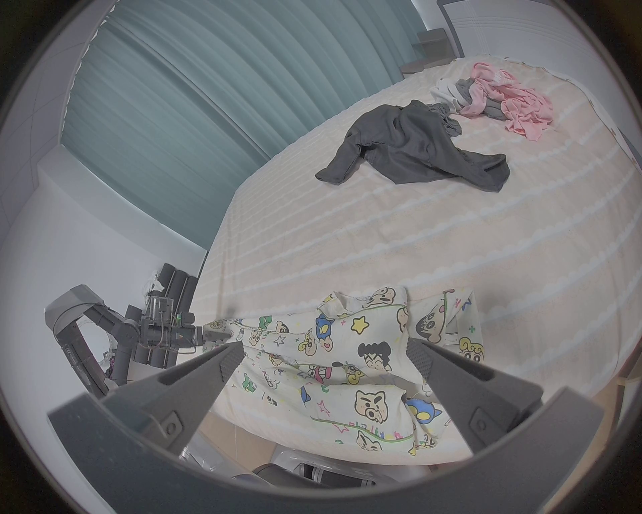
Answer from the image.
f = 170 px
Input: Camera-to-spot at pixel (219, 327) range? A rough figure will do. Spell it out.
Output: forty-three centimetres
Input: Camera-to-spot at pixel (294, 140) range? A rough figure will do. Spell it out.
Output: one hundred twenty-eight centimetres
Input: Camera-to-spot at pixel (390, 132) range? A rough figure will do. Spell it out.
Output: thirty-four centimetres
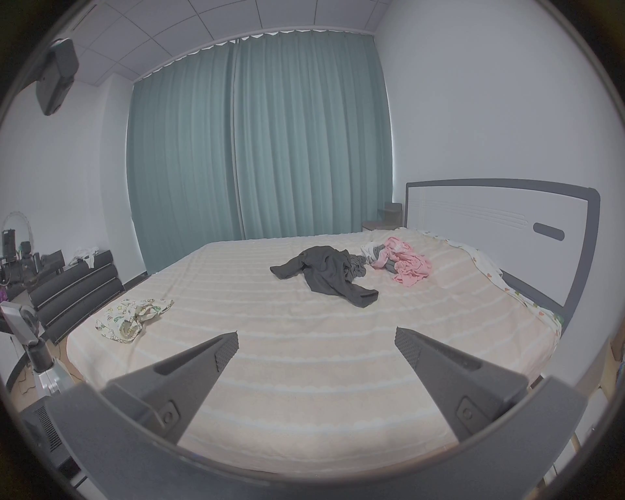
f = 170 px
Input: Camera-to-spot at pixel (275, 99) range? A rough figure will do. Spell it out.
Output: one hundred thirty-seven centimetres
Input: Camera-to-spot at pixel (244, 288) range? A rough figure will do. Spell it out.
Output: sixty-nine centimetres
Input: Camera-to-spot at pixel (237, 298) range? A rough figure will do. Spell it out.
Output: sixty-one centimetres
